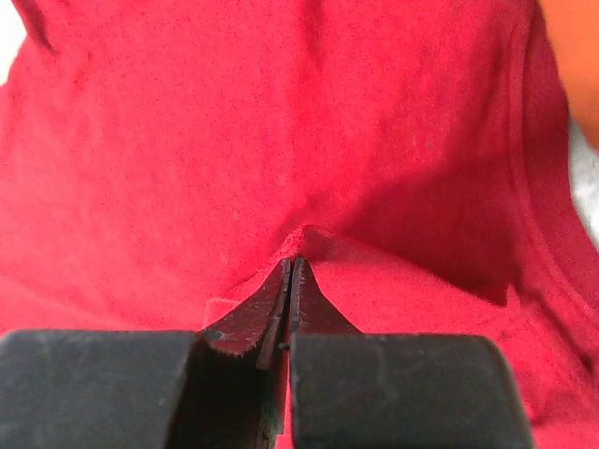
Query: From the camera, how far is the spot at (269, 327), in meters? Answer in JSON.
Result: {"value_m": 0.081}
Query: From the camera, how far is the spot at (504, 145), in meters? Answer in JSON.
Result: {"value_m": 0.181}
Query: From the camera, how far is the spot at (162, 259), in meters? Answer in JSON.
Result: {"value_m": 0.280}
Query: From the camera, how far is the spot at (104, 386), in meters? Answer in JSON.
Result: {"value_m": 0.031}
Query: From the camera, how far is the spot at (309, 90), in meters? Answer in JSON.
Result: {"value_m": 0.205}
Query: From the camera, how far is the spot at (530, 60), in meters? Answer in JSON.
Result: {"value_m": 0.168}
